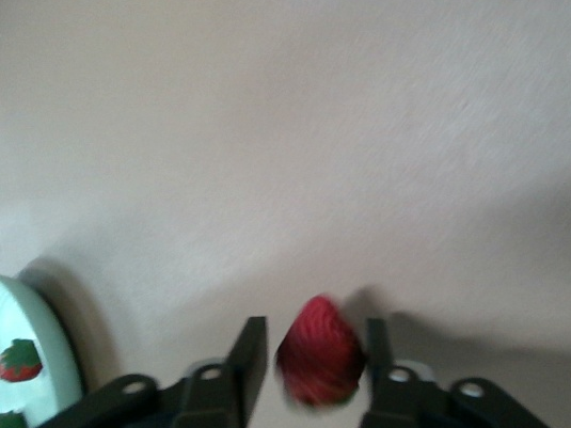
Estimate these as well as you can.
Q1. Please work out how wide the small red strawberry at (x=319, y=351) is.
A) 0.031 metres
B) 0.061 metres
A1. A)

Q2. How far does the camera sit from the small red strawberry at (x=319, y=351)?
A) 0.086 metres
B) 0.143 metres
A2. B)

